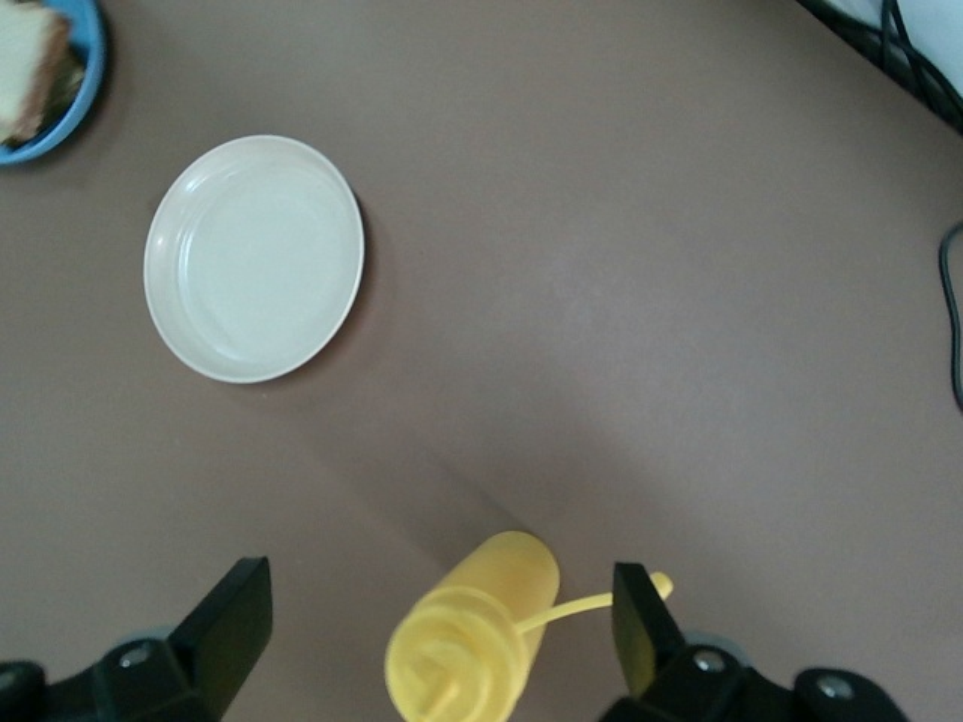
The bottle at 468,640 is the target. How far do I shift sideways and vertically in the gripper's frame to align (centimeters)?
0.4 to the right; 7.2 down

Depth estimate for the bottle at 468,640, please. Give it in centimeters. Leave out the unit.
25.5

